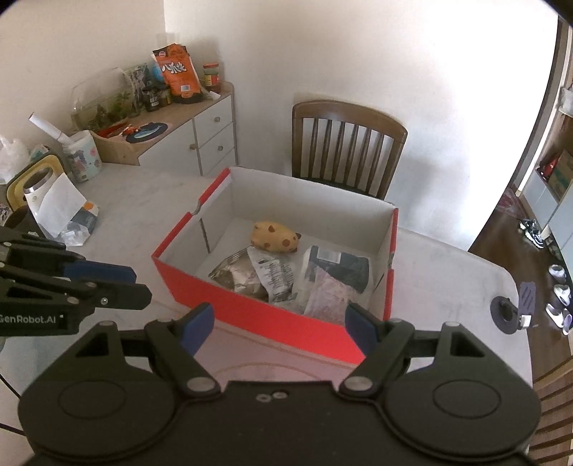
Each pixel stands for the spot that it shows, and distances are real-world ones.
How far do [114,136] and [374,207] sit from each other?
2.647 ft

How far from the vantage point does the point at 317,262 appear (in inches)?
13.69

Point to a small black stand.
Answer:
(507,312)

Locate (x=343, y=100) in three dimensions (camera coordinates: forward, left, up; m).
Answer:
(0.924, -0.247, 0.569)

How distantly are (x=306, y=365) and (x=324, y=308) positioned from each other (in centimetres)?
9.2

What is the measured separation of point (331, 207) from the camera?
41.1 centimetres

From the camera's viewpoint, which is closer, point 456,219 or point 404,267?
point 404,267

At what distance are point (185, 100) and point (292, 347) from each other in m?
0.975

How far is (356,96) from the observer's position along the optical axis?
892mm

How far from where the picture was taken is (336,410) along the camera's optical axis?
0.159ft

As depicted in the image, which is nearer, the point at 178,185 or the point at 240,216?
the point at 240,216

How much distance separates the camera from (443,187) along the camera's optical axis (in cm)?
101.9

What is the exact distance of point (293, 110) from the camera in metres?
0.952

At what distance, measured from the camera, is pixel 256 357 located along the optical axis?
1.077ft

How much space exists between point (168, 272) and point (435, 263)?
445 millimetres

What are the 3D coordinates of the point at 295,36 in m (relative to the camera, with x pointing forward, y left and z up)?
(0.778, -0.058, 0.784)

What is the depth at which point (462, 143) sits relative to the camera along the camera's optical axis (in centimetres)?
84.5

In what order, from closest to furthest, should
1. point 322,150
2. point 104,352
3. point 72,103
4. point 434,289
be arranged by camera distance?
point 104,352 < point 434,289 < point 72,103 < point 322,150
